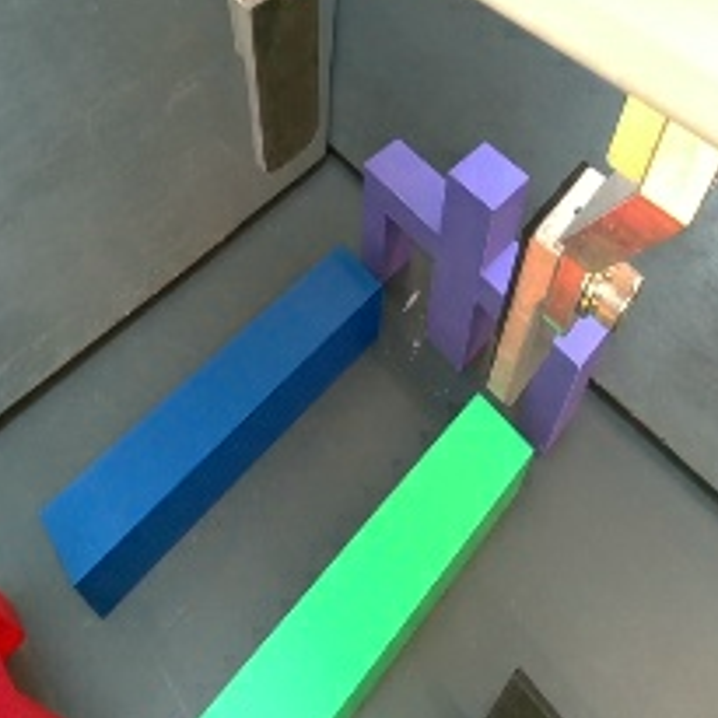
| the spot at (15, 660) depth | 265mm. |
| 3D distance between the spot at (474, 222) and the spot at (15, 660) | 280mm. |
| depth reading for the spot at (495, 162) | 284mm. |
